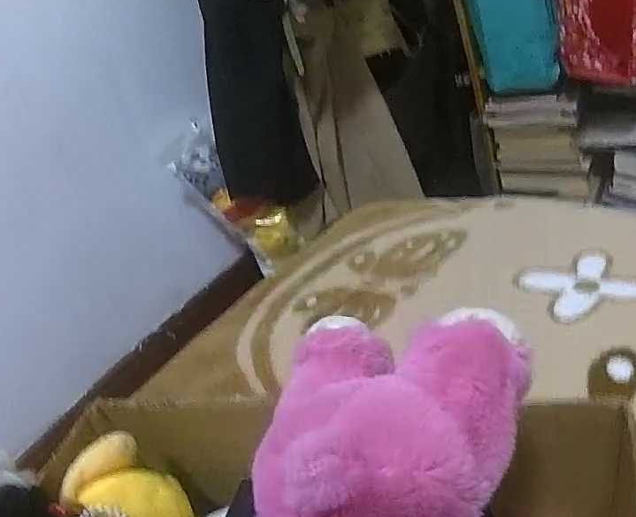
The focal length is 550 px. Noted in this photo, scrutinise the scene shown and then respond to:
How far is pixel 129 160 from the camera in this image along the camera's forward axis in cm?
116.2

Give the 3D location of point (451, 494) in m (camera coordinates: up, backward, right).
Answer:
(-0.038, -0.081, 0.022)

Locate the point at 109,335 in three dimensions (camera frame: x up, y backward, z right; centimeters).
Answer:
(-16.1, -118.6, -48.2)

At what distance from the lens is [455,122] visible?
1169 mm

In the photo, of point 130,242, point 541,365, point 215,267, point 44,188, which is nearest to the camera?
point 541,365

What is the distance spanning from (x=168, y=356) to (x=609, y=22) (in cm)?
118.6

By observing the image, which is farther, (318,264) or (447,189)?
(447,189)

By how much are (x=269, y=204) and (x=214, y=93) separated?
273 mm

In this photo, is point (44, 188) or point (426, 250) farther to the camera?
point (44, 188)

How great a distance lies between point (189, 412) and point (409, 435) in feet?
0.531

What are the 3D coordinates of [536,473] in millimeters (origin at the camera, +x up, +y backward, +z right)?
(-80, -185, 84)

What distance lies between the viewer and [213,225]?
4.455 feet

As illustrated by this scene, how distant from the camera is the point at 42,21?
3.168 ft

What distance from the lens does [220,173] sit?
1.174 metres

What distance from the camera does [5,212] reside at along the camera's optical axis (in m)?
0.979

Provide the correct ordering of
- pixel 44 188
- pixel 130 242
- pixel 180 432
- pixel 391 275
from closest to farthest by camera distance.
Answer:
pixel 180 432 < pixel 391 275 < pixel 44 188 < pixel 130 242

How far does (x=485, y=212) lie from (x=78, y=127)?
0.892 metres

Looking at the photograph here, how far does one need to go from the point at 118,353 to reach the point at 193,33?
0.775 meters

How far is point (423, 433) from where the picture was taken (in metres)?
0.089

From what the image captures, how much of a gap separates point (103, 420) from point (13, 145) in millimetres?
940

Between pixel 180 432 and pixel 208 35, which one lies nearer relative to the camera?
pixel 180 432

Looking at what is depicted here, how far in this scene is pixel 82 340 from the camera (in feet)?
3.735

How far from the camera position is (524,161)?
42.20 inches
